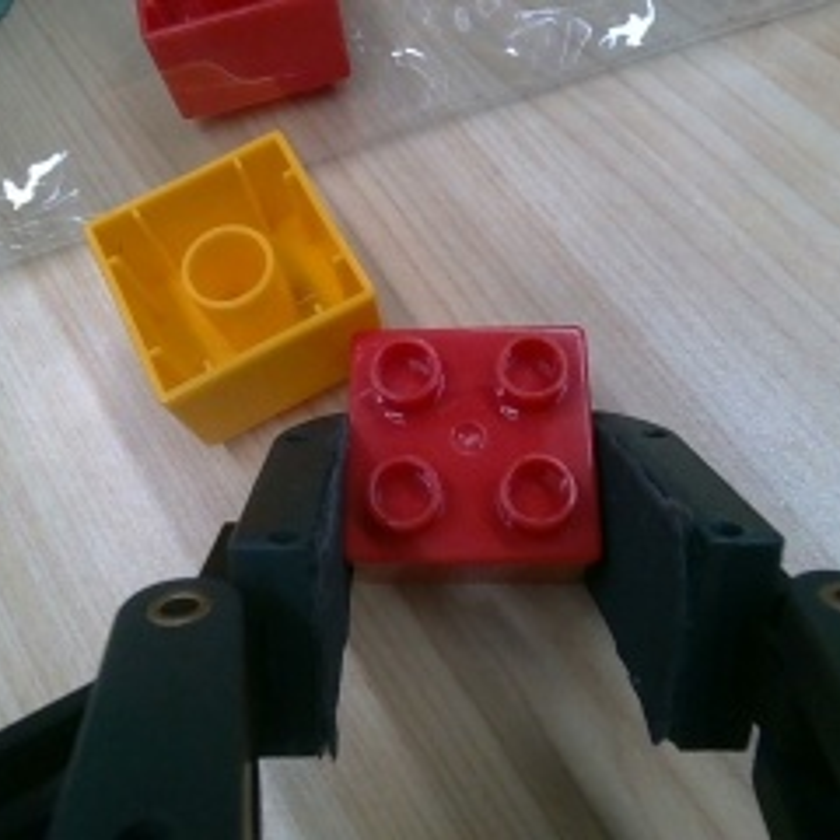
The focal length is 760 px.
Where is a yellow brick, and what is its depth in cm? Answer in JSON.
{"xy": [236, 292], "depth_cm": 11.3}
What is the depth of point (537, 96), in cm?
13.6
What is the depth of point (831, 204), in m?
0.125
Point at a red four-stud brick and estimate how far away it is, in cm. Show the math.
Location: (470, 453)
Opposite edges: (351, 449), (593, 449)
Size in pixels = 593 - 351 = 242 px
Physical size ~ 2.7 cm
Distance from the camera = focal length * physical size / size in pixels = 760 * 2.7 / 242 = 8.5 cm
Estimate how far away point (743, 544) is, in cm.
6.6
